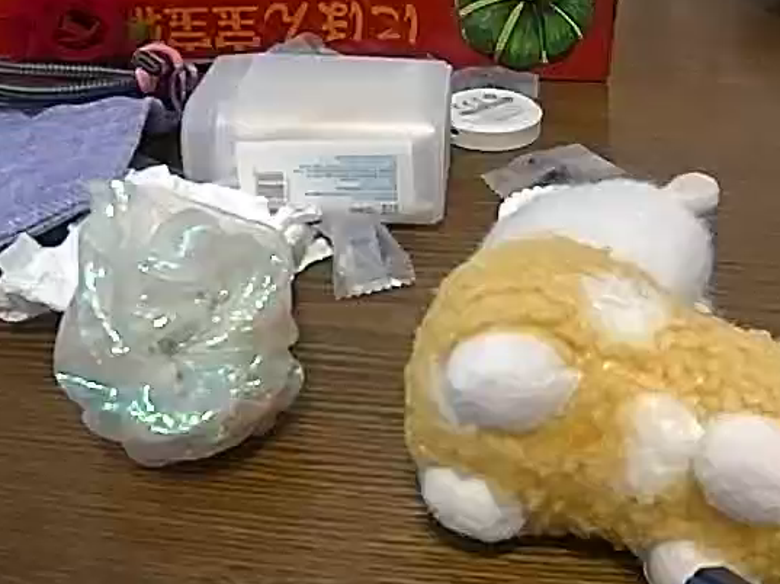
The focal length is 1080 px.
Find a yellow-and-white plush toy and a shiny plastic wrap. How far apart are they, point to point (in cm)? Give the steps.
Yellow-and-white plush toy: at (629, 385), depth ≈ 20.3 cm
Shiny plastic wrap: at (179, 342), depth ≈ 24.2 cm
Gap in the image plane ≈ 9.2 cm
Depth gap = 24.2 - 20.3 = 3.9 cm
Total distance = √(gap in the image plane² + depth gap²) = √(9.2² + 3.9²) = 10.0 cm
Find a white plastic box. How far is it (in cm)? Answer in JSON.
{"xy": [324, 138], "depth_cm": 33.5}
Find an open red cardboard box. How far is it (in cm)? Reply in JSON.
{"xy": [266, 0], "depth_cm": 45.0}
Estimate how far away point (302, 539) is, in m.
0.241
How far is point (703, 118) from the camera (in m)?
0.421
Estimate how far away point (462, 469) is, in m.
0.219
